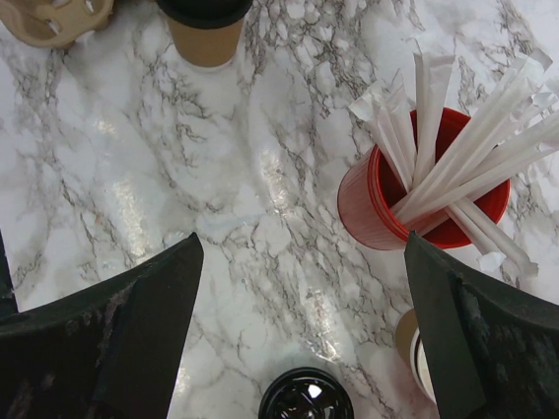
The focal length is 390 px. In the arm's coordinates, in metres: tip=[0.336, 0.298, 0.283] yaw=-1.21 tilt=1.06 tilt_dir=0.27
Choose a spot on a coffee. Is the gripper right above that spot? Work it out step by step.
Coffee: at (203, 12)
Where the gripper would land: (276, 260)
Gap right in the image ~ -0.068 m
Gap up in the image ~ 0.211 m
Image right, in the arm's axes = (cos(yaw), sin(yaw)) = (cos(-1.21), sin(-1.21)) = (0.353, -0.936)
Image up, in the arm's axes = (-sin(yaw), cos(yaw)) = (0.936, 0.353)
Move = gap right * image right + gap up * image up = -0.068 * (0.353, -0.936) + 0.211 * (0.936, 0.353) = (0.173, 0.138) m
Goal = tip + move = (0.336, 0.298) + (0.173, 0.138) = (0.509, 0.436) m
Length of the move = sqrt(0.173**2 + 0.138**2) = 0.221 m
Lined up (within 0.02 m)? 0.221 >= 0.02, so no
